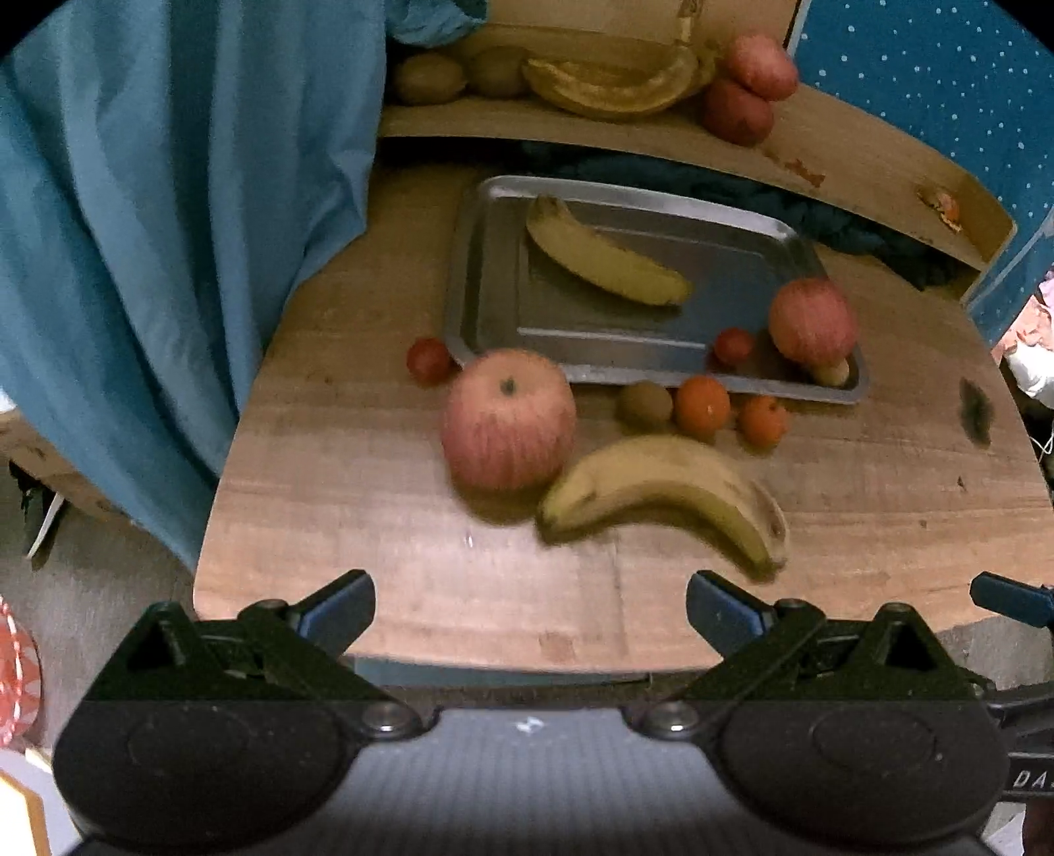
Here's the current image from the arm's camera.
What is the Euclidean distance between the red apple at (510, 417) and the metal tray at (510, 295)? Around 0.134 m.
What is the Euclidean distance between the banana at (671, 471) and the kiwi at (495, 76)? Around 0.343 m.
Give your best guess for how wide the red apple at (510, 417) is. Around 0.057 m.
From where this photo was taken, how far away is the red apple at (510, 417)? Around 0.202 m.
